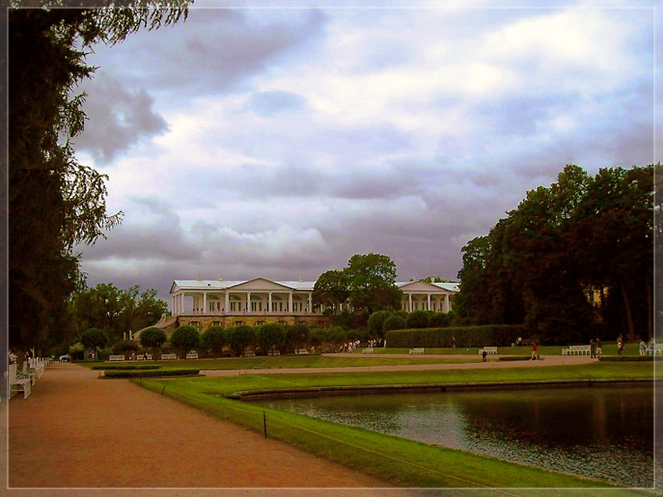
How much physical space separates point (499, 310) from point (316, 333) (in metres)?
17.3

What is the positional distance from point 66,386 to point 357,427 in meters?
14.6

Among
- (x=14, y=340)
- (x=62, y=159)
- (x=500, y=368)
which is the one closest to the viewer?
(x=62, y=159)

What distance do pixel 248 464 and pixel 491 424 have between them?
914 cm

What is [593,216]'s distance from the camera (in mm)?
49562

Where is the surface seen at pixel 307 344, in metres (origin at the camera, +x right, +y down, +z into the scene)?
(-2.28, 8.93, 64.31)

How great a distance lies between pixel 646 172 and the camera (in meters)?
46.6

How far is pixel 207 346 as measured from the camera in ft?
197

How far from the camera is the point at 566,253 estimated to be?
49375 millimetres

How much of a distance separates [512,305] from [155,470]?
53940 millimetres

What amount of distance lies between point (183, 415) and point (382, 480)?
27.7 feet

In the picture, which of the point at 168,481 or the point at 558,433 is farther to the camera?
the point at 558,433

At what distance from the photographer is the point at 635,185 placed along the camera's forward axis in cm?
4709

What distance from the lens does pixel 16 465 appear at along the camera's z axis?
945 centimetres

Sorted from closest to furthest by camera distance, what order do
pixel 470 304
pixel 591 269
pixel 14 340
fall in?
pixel 14 340
pixel 591 269
pixel 470 304

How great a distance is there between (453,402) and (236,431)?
10.9 metres

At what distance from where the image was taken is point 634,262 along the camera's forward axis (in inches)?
1750

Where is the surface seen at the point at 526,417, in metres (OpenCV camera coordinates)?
(5.14, 4.46, 18.16)

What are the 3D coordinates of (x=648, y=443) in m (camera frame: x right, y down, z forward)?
(6.34, 3.91, 13.80)

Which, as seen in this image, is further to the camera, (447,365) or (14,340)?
(447,365)

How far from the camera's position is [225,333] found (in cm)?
6062

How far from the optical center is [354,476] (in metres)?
8.92

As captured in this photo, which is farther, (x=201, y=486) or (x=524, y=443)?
(x=524, y=443)
